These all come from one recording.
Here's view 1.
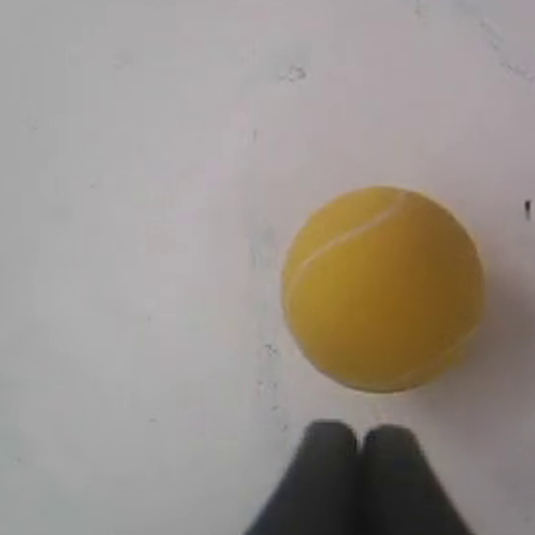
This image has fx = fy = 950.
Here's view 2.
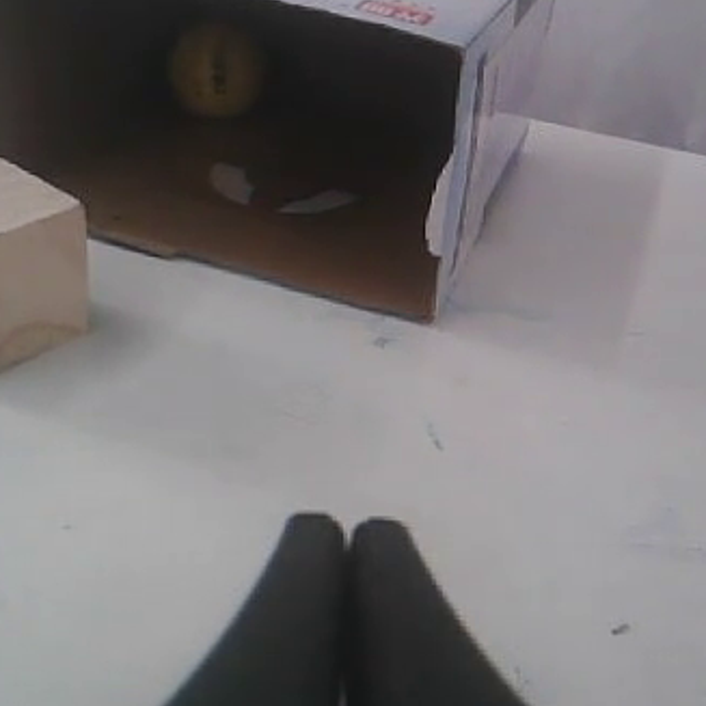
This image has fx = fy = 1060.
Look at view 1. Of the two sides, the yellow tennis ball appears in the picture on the right.
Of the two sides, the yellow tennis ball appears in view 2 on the left.
